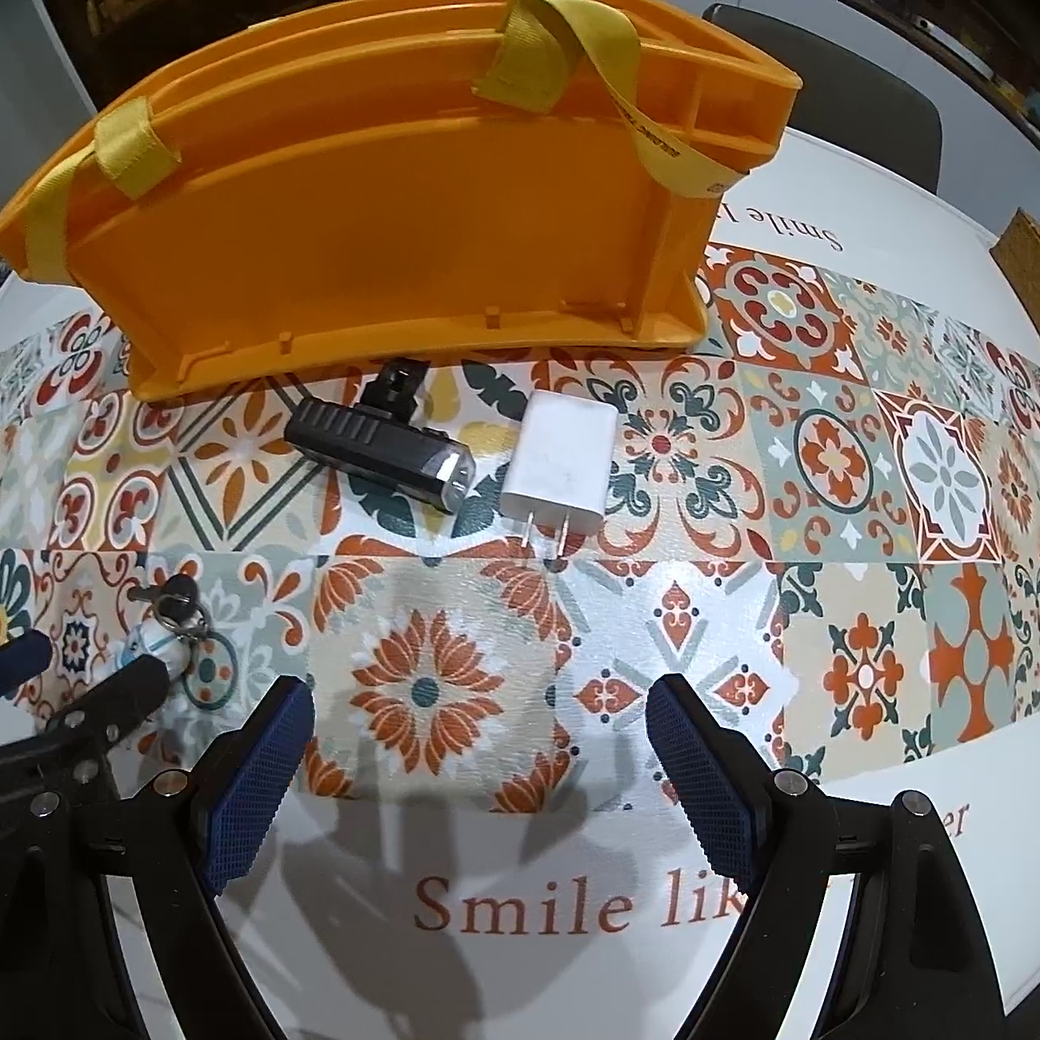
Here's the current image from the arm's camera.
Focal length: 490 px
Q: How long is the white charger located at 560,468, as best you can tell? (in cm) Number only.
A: 5.1
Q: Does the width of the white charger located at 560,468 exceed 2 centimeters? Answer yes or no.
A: Yes
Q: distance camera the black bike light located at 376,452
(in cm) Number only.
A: 16.8
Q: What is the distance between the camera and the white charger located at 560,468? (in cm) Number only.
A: 16.8
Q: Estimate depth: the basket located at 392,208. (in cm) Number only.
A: 13.6
